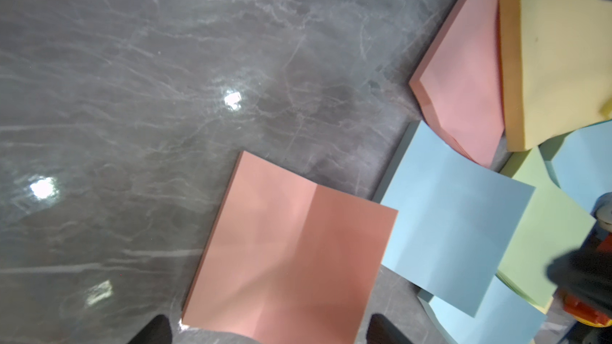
Query: From the camera's angle, does the curled pink page @ (287,273) head right if it's pushed at the thin green page @ (554,226)?
Result: yes
Query: In a per-half count of items, which half's total, right or left, does the curled top page @ (460,205) not add to?
Result: left
Query: Cropping slivers off the image's lower edge, which object is lost sooner, the thin green page @ (554,226) or the loose-looking blue page @ (491,337)?
Result: the loose-looking blue page
Query: If I'm facing the camera, should I look to my right or left of the curled top page @ (460,205) to find the thin green page @ (554,226)?
Result: left
